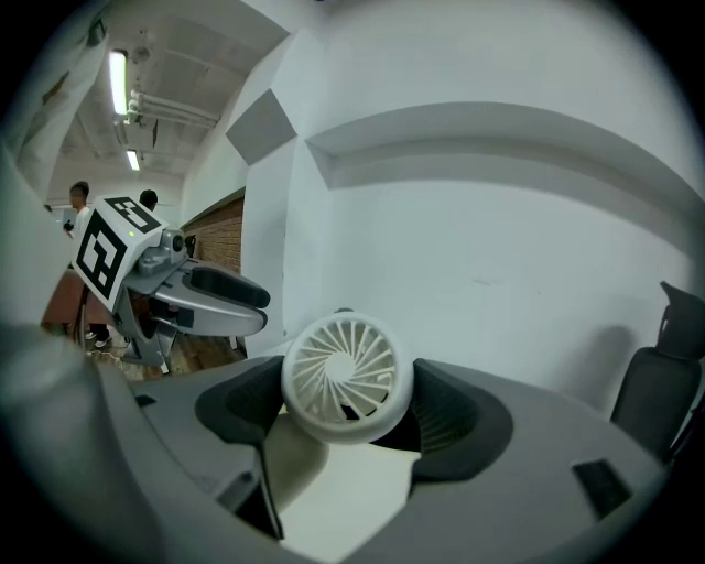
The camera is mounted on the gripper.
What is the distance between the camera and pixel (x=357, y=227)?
59.6 centimetres
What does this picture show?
A wide-angle view from a gripper holding a round white object with curved slats between its dark-padded jaws, with another gripper bearing black-and-white markers to the left and a plain wall behind.
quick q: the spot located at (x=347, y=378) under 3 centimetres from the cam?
no
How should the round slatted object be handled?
Hold it gently by its outer rim so the thin slats aren't bent or broken.
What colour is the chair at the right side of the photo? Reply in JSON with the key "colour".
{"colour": "black"}
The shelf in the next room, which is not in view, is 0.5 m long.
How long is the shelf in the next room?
The shelf in the next room is 0.5 m long.
